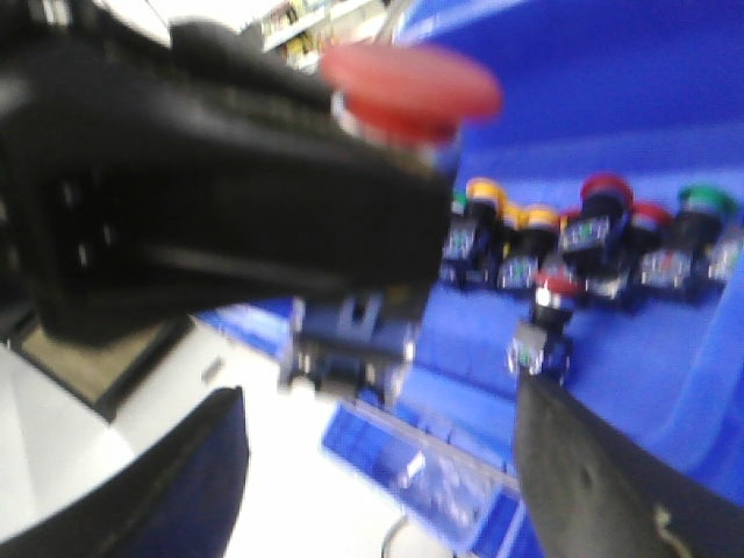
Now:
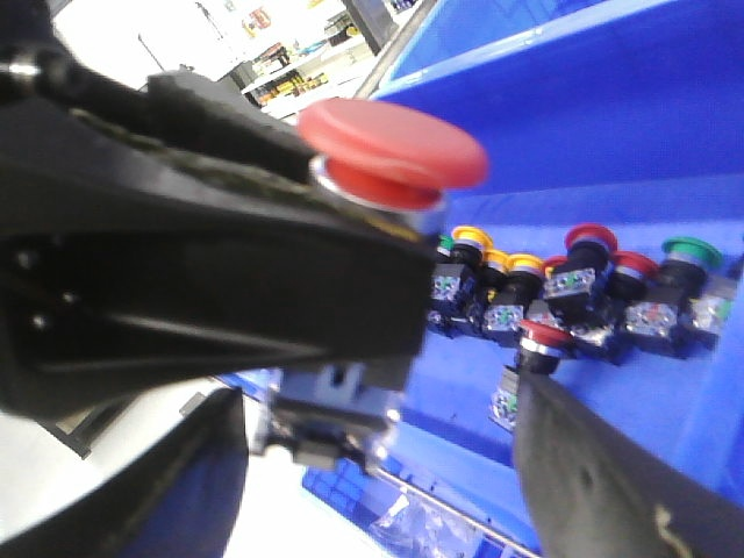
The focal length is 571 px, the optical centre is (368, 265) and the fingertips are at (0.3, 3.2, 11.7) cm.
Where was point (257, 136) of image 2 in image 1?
[277, 81]
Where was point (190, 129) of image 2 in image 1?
[214, 75]
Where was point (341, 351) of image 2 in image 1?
[360, 280]
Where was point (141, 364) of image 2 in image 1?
[179, 293]
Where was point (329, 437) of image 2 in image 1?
[350, 371]
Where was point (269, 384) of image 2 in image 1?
[289, 318]
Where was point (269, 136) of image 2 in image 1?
[288, 81]
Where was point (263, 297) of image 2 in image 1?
[282, 227]
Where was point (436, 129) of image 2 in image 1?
[451, 67]
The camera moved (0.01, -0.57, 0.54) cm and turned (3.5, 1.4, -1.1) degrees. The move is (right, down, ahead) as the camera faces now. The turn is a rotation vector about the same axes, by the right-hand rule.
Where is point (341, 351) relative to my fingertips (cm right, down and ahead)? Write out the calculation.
In image 1: (360, 280)
Lens distortion: small
With the camera's turn undone = (360, 280) rotated by (-3.5, -1.4, 1.1) degrees = (345, 315)
Parallax in y = 315 - 351 = -36 px
Pixels from centre = 315 - 265 = 50 px
Depth = (focal length × move down - pixels from centre × move ahead) / parallax = (571 × (-0.57) - 50 × 0.54) / (-36) = (-325.47 - 27) / (-36) = -352.47 / (-36) = 9.8 cm
Right of the camera = (x - centre x) × depth / focal length = (341 - 368) × 9.8 / 571 = -0.5 cm
Down from the camera = (y - centre y) × depth / focal length = (351 - 265) × 9.8 / 571 = 1.5 cm
From the fingertips = (right, down, depth) - fingertips = (-0.5, 1.5, 9.8) - (0.3, 3.2, 11.7) = (-0.8, -1.7, -1.9) cm
Between the fingers? no
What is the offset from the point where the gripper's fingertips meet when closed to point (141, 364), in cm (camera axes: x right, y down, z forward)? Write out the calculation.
In image 1: (179, 293)
Lens distortion: small
With the camera's turn undone = (179, 293) rotated by (-3.5, -1.4, 1.1) degrees = (162, 325)
Parallax in y = 325 - 364 = -39 px
Pixels from centre = 325 - 265 = 60 px
Depth = (focal length × move down - pixels from centre × move ahead) / parallax = (571 × (-0.57) - 60 × 0.54) / (-39) = (-325.47 - 32.4) / (-39) = -357.87 / (-39) = 9.2 cm
Right of the camera = (x - centre x) × depth / focal length = (141 - 368) × 9.2 / 571 = -3.7 cm
Down from the camera = (y - centre y) × depth / focal length = (364 - 265) × 9.2 / 571 = 1.6 cm
From the fingertips = (right, down, depth) - fingertips = (-3.7, 1.6, 9.2) - (0.3, 3.2, 11.7) = (-4.0, -1.6, -2.5) cm
Between the fingers? no
